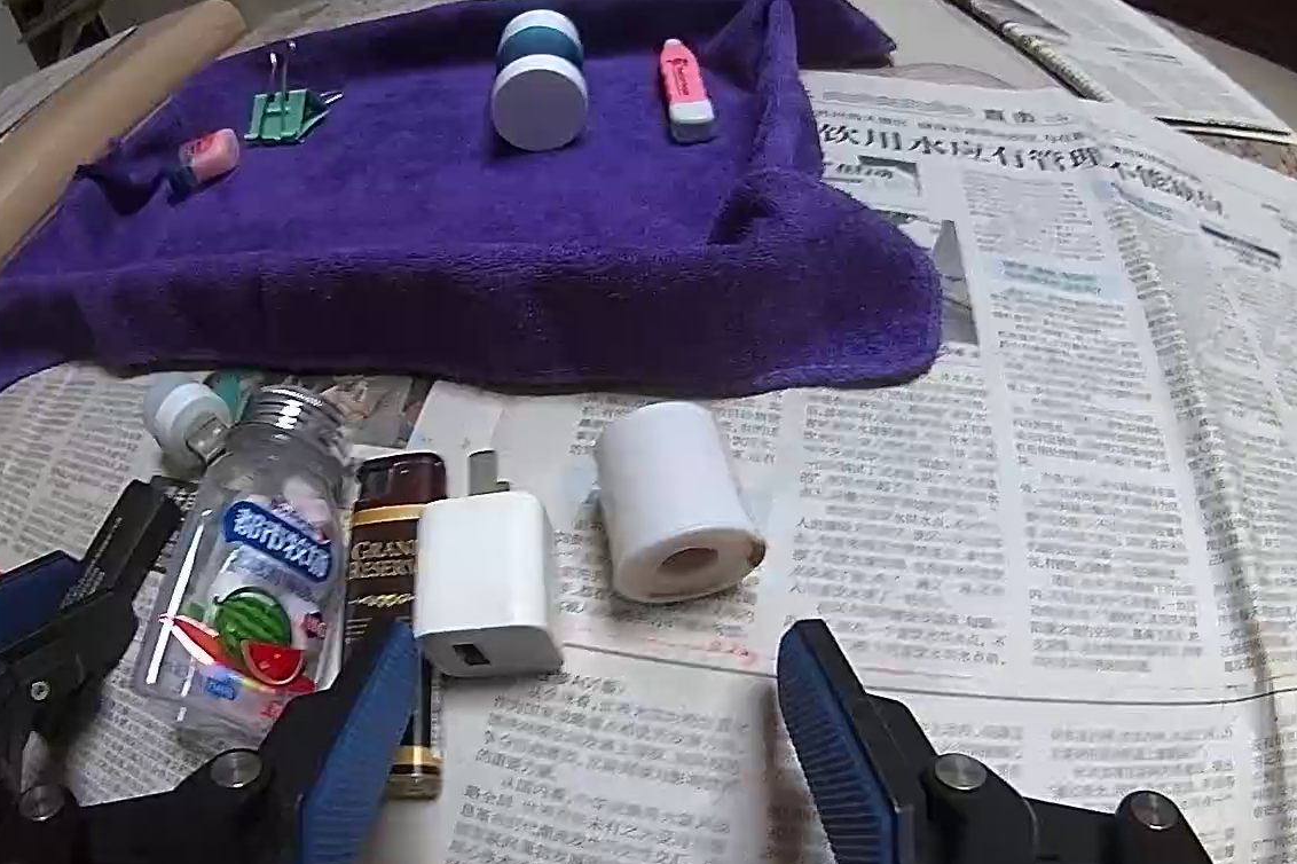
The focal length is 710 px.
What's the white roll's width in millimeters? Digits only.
28
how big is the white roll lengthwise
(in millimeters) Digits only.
41
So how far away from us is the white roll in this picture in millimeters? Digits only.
130
